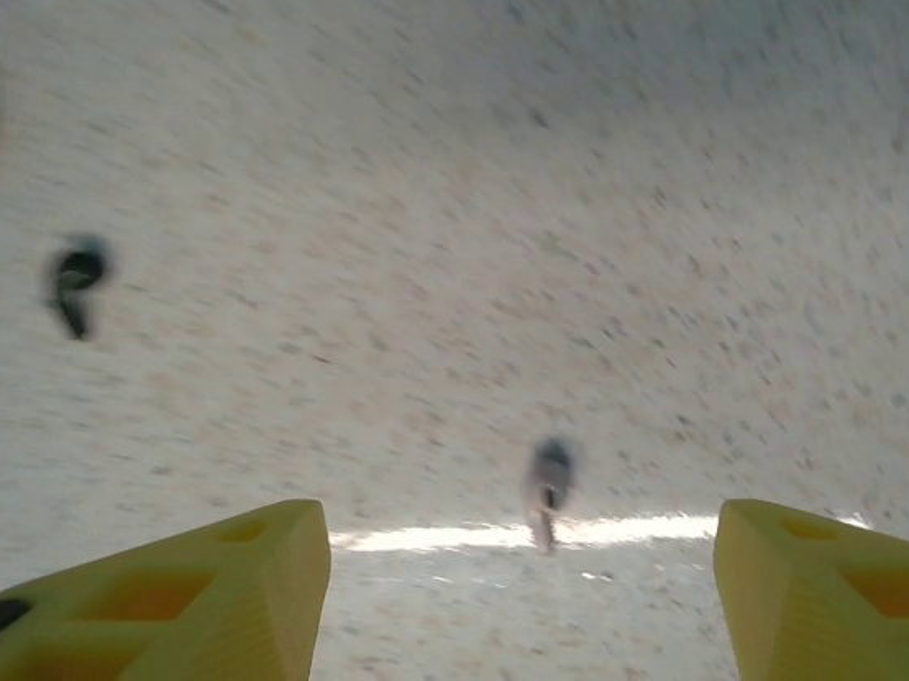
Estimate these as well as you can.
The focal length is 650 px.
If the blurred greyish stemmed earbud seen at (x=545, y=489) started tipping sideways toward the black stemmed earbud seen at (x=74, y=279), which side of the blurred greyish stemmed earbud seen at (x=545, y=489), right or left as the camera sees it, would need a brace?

left

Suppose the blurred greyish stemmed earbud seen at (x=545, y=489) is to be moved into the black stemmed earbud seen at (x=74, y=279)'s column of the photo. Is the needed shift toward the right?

no

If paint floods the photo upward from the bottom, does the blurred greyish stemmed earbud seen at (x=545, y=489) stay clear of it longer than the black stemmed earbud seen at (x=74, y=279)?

no

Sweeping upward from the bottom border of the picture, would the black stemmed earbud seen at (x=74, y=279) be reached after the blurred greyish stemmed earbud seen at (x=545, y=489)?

yes

